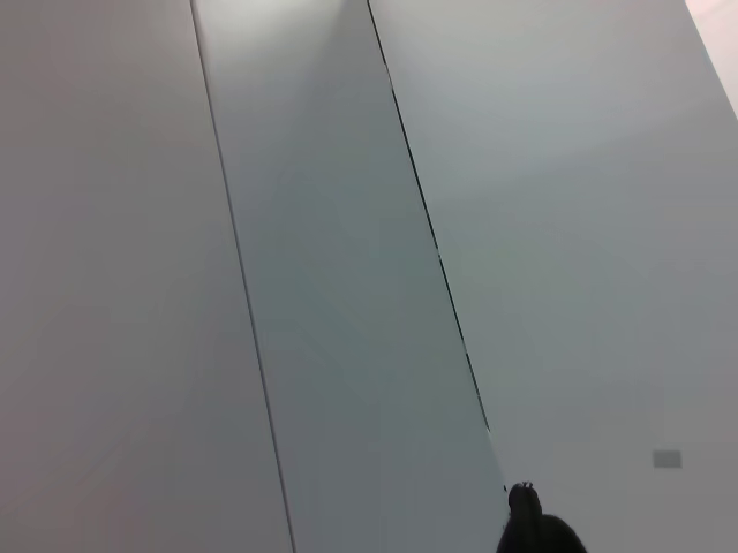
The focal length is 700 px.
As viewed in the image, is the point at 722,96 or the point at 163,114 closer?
the point at 163,114

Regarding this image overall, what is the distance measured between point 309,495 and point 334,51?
64.2 cm

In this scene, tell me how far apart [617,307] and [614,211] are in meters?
0.12

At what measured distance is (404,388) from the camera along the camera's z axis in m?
0.82

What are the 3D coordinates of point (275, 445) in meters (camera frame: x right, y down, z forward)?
(-0.076, 0.146, 0.620)

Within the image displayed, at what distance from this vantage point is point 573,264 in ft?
3.02

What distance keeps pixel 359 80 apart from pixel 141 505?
0.72 metres

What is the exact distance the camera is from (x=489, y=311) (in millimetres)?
973

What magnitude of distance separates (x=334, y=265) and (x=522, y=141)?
0.36 metres

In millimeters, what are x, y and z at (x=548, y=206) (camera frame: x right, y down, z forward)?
(252, -99, 951)

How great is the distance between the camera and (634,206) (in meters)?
0.89

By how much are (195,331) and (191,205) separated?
0.13 meters

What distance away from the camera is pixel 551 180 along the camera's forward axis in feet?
3.13

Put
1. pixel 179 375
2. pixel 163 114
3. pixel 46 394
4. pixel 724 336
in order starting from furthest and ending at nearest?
pixel 724 336
pixel 163 114
pixel 179 375
pixel 46 394

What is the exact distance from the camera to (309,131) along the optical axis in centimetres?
86.9

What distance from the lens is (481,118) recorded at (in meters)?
1.02

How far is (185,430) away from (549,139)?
65.1cm

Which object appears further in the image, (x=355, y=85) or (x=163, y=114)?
(x=355, y=85)

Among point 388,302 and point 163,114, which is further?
point 388,302

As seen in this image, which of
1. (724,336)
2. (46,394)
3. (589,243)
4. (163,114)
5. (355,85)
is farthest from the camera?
(355,85)

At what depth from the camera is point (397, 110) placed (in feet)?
3.64

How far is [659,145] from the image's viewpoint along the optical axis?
0.89 m

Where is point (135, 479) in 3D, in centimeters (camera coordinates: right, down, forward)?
(-15.8, 14.0, 49.6)
